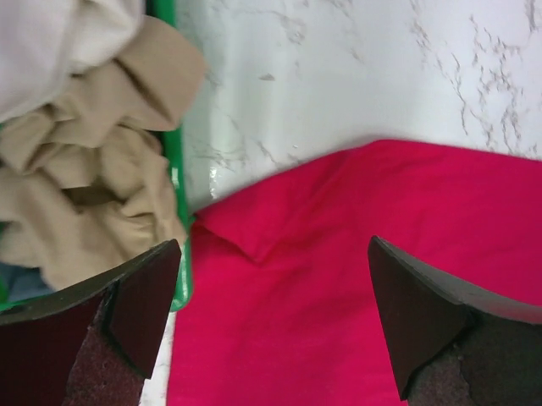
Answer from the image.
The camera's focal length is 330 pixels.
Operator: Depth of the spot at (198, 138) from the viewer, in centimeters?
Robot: 28.6 centimeters.
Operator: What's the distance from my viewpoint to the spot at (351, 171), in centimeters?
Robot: 29.4 centimeters.
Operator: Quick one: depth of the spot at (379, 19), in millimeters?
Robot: 271 millimeters.
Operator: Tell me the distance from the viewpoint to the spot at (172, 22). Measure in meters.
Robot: 0.219 meters.
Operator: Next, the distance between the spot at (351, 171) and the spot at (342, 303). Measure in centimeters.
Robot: 13.0 centimeters.
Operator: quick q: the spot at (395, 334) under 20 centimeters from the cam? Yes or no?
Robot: Yes.
